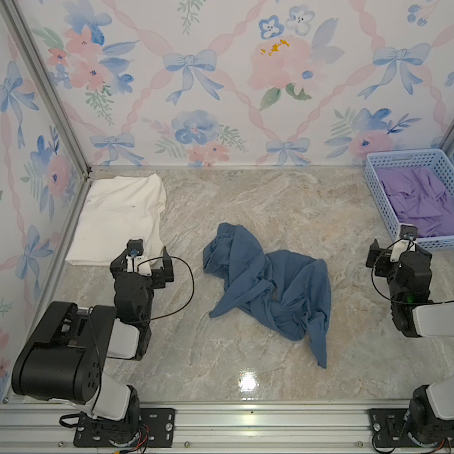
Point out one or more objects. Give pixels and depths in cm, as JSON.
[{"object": "purple t-shirt in basket", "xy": [414, 194], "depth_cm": 113.3}]
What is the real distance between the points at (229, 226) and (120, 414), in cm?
56.7
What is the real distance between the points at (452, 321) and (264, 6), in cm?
77.6
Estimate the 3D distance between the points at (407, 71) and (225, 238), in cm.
67.8
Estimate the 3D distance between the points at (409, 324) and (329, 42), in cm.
69.7
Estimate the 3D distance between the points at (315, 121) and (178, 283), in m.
0.63
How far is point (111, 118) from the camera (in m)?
1.12
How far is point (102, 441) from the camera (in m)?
0.74
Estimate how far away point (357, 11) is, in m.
0.88
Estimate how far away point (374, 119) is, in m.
1.13
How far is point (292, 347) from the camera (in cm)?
86.5
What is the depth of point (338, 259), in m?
1.02
